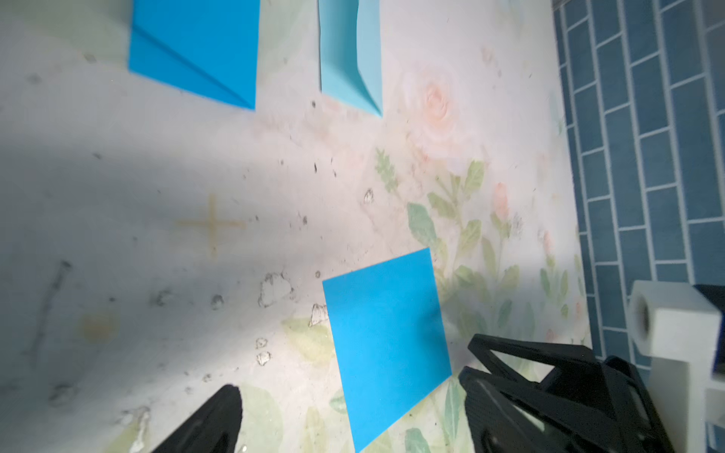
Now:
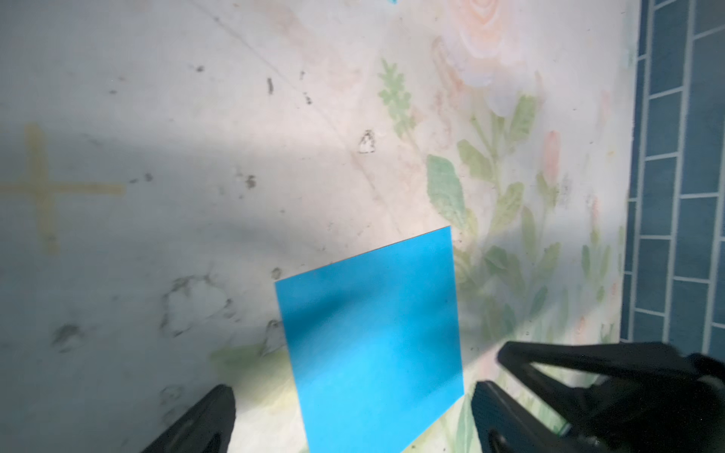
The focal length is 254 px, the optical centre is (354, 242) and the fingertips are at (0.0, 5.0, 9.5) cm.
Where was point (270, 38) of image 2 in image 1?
[315, 143]
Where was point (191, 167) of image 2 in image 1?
[276, 213]
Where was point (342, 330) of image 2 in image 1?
[360, 315]
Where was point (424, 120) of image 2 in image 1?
[404, 181]
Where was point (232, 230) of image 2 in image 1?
[295, 247]
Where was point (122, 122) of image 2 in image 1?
[247, 191]
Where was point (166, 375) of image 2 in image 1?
[259, 330]
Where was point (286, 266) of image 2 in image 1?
[323, 270]
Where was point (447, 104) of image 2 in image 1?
[418, 170]
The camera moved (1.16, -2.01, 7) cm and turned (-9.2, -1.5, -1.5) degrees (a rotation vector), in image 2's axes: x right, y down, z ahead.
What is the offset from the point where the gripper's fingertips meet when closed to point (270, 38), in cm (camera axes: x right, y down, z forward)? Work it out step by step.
Same point in image 1: (315, 143)
Lens distortion: small
Corrected for the turn = (315, 143) rotated by (9.2, 1.5, 1.5) degrees = (322, 92)
Disparity in y = 92 − 38 = 54 px
Pixels from centre = 92 − 242 = -150 px
Depth = (focal length × move down − pixels from centre × move ahead) ÷ disparity = (254 × (-2.01) − (-150) × 7) ÷ 54 = (-510.54 − (-1050)) ÷ 54 = 539.46 ÷ 54 = 10.0 cm
Right of the camera ≈ -3.3 cm
Down from the camera ≈ -7.5 cm
Offset = (right, down, depth) − fingertips = (-3.3, -7.5, 10.0) − (0.0, 5.0, 9.5) = (-3.3, -12.5, 0.5) cm
Between the fingers? no
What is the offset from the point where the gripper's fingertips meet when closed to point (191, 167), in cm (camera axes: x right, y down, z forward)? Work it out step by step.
Same point in image 1: (276, 213)
Lens distortion: small
Corrected for the turn = (276, 213) rotated by (9.2, 1.5, 1.5) degrees = (282, 169)
Disparity in x = 282 − 191 = 91 px
Pixels from centre = 282 − 354 = -72 px
Depth = (focal length × move right − pixels from centre × move ahead) ÷ disparity = (254 × 1.16 − (-72) × 7) ÷ 91 = (294.64 − (-504)) ÷ 91 = 798.64 ÷ 91 = 8.8 cm
Right of the camera ≈ -5.6 cm
Down from the camera ≈ -2.4 cm
Offset = (right, down, depth) − fingertips = (-5.6, -2.4, 8.8) − (0.0, 5.0, 9.5) = (-5.6, -7.4, -0.7) cm
Between the fingers? no
